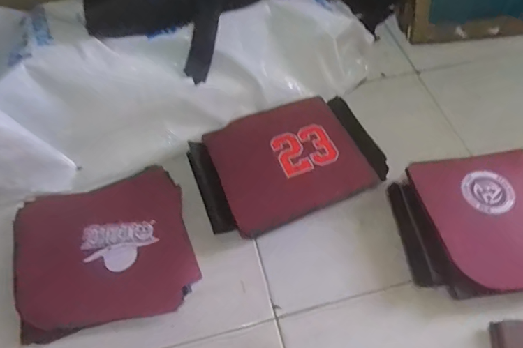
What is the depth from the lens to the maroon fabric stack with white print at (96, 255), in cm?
64.0
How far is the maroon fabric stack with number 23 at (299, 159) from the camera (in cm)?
71.9
